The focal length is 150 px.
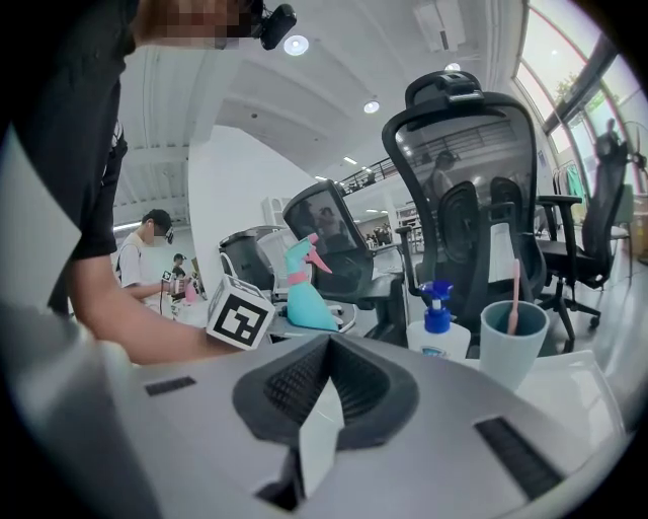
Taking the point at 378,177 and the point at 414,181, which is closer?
the point at 414,181

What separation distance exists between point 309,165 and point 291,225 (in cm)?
597.9

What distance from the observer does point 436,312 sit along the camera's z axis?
141 millimetres

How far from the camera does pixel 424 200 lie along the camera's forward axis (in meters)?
0.402

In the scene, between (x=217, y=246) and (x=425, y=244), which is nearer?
(x=425, y=244)

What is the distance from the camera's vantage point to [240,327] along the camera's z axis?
0.511 feet

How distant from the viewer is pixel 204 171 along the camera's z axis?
1.367 m

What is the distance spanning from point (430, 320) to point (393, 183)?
5770 millimetres

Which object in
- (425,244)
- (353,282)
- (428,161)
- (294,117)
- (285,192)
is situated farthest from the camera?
(294,117)

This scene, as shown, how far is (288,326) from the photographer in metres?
0.226

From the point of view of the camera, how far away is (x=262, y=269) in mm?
1335

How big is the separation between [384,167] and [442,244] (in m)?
5.913

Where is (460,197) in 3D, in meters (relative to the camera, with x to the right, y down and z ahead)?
(0.391, -0.183, 0.359)

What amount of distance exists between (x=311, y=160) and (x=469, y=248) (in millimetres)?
6518

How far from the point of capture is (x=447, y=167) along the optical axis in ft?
1.120

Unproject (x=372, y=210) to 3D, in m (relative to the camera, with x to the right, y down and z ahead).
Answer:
(1.621, -1.836, 5.618)

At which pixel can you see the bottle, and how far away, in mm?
(304, 300), 243 mm

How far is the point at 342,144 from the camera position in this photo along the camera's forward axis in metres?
4.899
